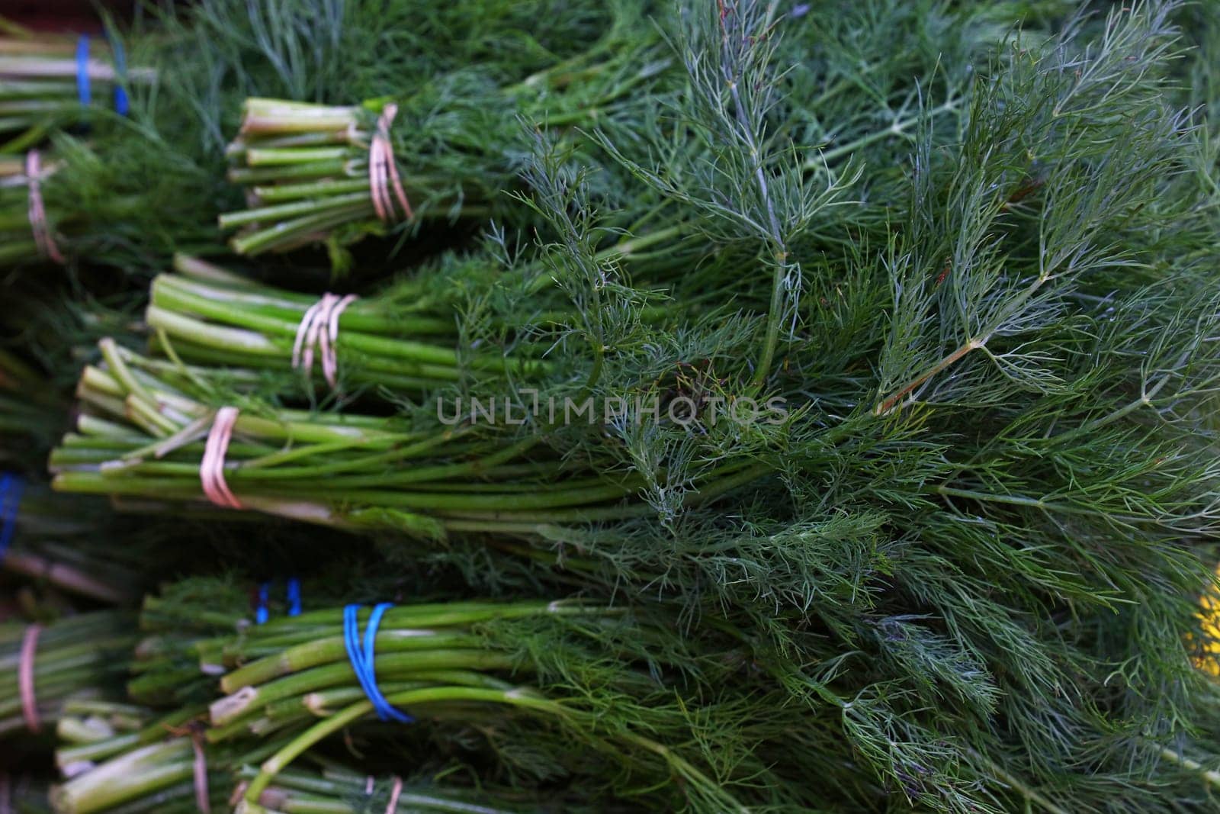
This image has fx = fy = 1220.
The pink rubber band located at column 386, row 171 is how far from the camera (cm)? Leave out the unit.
37.8

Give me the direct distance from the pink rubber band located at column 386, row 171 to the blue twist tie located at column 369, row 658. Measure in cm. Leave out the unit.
14.9

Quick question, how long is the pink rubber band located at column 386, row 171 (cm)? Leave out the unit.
3.5

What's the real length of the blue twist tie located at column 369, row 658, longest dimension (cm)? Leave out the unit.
3.6

